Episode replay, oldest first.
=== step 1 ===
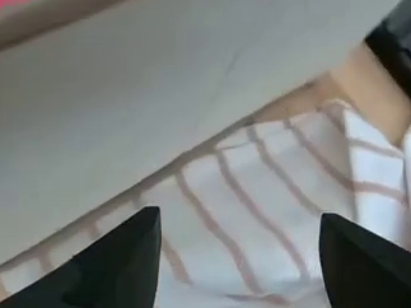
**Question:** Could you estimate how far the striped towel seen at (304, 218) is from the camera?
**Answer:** about 27.0 cm

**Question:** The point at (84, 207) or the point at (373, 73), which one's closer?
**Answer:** the point at (84, 207)

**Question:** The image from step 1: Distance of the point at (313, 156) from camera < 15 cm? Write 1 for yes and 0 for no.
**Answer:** 0

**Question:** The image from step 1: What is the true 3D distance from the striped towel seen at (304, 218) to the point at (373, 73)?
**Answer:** about 15.1 cm

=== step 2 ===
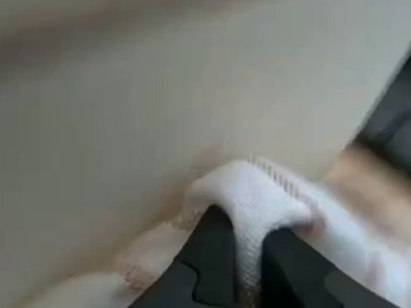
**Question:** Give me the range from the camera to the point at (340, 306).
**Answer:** about 6.0 cm

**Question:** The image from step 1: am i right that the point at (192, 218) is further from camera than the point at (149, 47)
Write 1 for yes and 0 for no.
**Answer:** 1

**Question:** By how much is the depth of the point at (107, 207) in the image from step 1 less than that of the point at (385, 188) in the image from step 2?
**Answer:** 7.4 cm

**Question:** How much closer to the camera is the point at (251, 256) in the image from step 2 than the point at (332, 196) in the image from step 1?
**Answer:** 19.1 cm

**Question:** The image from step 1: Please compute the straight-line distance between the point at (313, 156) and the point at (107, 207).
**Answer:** about 14.9 cm

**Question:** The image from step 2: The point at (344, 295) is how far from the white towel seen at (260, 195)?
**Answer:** about 4.0 cm

